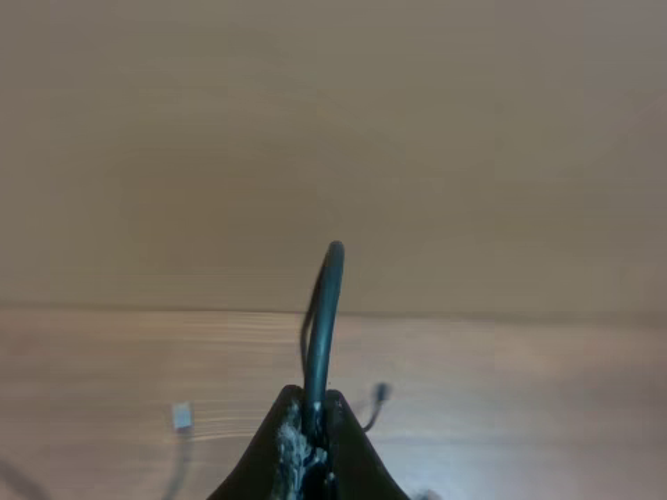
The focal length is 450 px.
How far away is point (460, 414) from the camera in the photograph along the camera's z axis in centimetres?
56.2

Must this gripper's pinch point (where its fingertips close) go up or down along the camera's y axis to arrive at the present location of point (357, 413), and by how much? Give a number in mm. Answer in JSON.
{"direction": "down", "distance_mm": 166}

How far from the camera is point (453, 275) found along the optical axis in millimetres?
571

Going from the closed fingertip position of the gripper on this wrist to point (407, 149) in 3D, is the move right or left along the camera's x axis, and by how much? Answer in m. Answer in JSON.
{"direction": "right", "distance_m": 0.071}

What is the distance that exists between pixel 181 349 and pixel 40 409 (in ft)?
0.572

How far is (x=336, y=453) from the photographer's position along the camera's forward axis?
0.065m

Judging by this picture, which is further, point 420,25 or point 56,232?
point 56,232

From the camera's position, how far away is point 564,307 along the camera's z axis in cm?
63.3

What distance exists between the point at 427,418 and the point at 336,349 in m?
0.142

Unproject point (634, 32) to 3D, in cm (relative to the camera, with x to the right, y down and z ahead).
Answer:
(21.5, -15.6, 32.8)

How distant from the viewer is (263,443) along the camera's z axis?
0.068 m

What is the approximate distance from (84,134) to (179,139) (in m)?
0.086

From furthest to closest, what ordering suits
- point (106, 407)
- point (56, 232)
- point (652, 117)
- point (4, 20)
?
point (106, 407)
point (56, 232)
point (652, 117)
point (4, 20)

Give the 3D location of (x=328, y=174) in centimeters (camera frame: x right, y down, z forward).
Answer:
(-0.5, -7.3, 43.7)

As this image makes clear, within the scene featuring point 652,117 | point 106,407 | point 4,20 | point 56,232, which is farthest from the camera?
point 106,407

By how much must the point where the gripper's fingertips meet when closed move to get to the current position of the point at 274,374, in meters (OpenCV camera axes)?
(-0.072, 0.125, 0.481)

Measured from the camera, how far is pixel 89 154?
0.414 meters

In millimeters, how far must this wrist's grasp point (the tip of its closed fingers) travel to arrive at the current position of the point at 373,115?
328

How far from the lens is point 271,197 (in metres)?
0.462

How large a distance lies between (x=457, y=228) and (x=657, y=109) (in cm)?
20.3

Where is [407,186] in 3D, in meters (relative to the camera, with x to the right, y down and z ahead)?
(0.073, -0.063, 0.452)

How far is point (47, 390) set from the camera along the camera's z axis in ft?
1.776

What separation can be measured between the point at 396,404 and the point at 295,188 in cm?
30.1

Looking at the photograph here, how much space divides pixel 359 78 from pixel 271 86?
7.0 centimetres

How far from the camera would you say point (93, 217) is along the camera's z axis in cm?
48.3

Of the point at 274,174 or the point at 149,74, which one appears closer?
the point at 149,74

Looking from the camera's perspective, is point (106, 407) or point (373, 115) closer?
point (373, 115)
